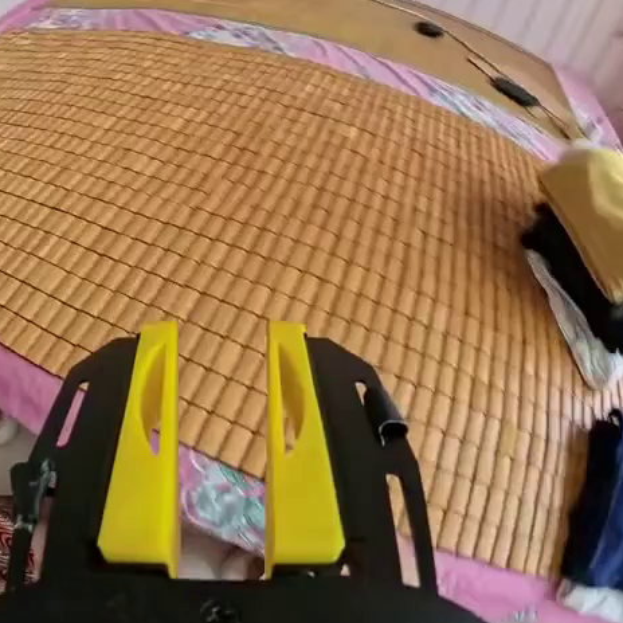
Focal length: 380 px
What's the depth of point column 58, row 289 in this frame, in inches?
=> 11.9
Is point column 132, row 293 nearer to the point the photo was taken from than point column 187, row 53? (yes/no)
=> yes
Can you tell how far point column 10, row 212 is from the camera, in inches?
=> 13.1
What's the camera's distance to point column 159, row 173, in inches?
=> 16.0
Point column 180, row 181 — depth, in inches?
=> 15.9
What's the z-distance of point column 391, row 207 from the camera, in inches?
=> 17.7
